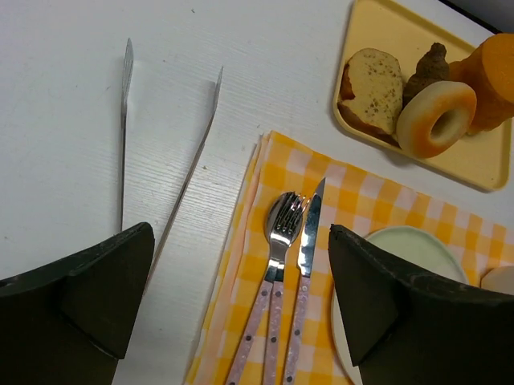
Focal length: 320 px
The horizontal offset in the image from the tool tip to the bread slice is 16 centimeters to the right.
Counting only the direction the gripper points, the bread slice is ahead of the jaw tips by 28 centimeters.
